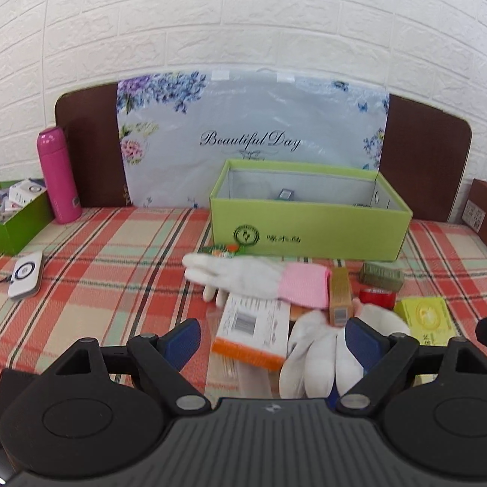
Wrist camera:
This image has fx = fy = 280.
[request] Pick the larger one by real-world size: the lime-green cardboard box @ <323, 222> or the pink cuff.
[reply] the lime-green cardboard box
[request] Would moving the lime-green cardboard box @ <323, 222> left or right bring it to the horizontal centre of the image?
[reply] left
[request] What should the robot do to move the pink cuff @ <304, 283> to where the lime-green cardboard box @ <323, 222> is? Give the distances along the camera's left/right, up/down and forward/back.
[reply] 1.3 inches to the right, 2.9 inches up, 2.3 inches forward
